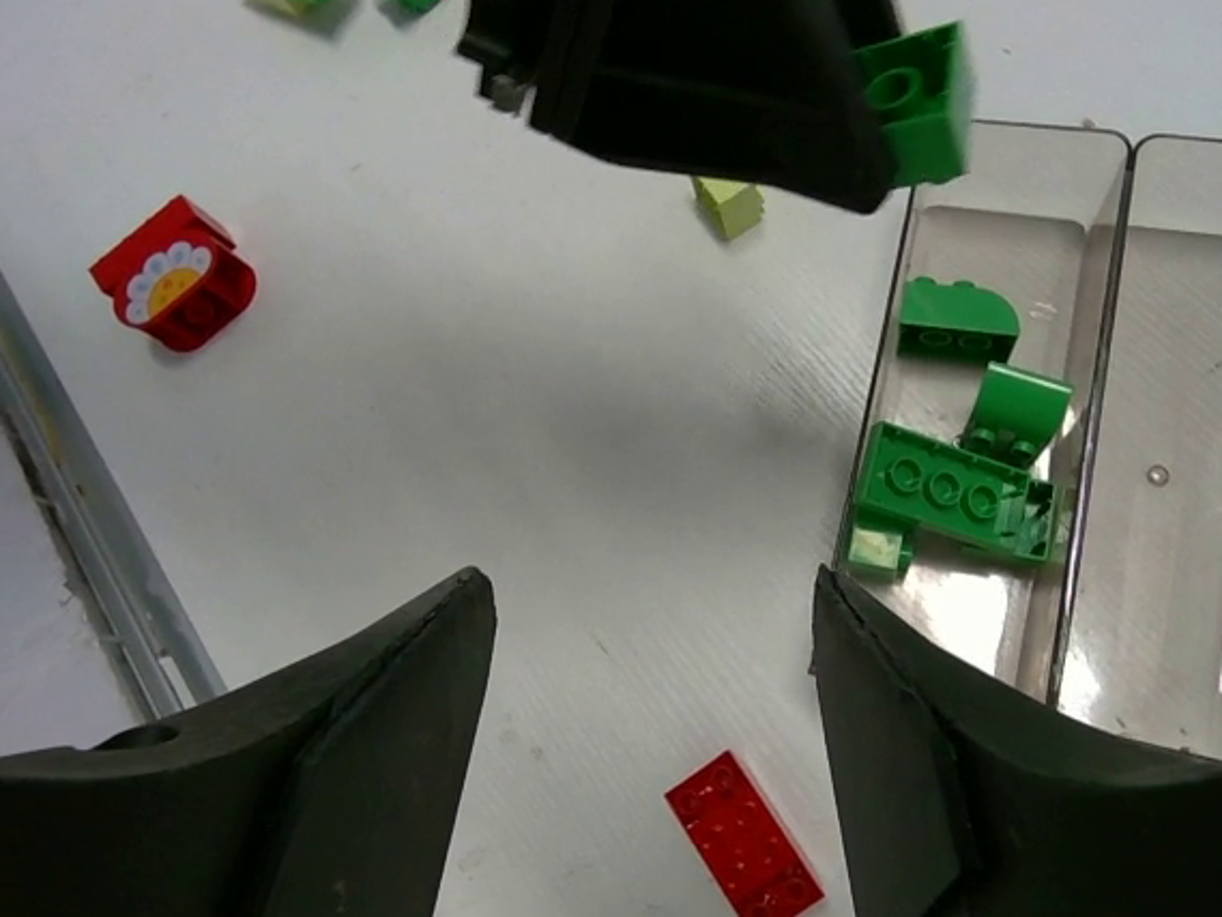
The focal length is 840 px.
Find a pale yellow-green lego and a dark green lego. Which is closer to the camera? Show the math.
Pale yellow-green lego: pixel (733, 205), depth ≈ 38.3 cm
Dark green lego: pixel (918, 74), depth ≈ 19.8 cm
Compare the depths: 19.8 < 38.3
Closer to the camera: dark green lego
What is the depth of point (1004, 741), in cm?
7.6
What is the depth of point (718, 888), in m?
0.33
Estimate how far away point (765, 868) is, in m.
0.32
